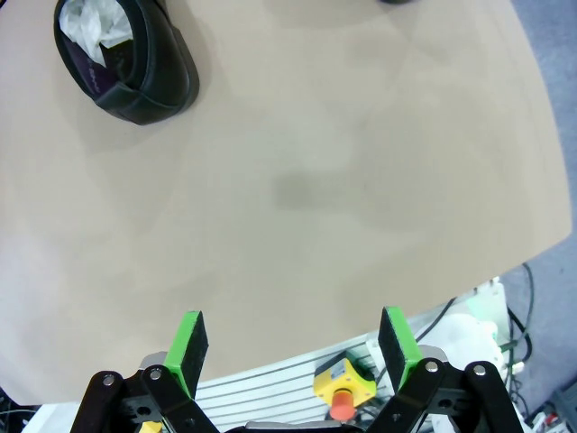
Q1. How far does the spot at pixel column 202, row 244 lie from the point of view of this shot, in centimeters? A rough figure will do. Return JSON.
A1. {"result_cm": 32}

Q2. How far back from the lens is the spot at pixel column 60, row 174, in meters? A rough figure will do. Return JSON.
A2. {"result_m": 0.31}

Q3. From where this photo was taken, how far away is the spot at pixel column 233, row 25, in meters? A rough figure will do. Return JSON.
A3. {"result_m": 0.25}

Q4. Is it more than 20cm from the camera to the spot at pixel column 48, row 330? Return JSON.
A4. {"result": true}

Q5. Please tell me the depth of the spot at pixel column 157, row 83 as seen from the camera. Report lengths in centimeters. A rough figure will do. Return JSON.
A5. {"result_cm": 20}

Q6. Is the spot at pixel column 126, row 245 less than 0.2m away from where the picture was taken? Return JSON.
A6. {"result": false}

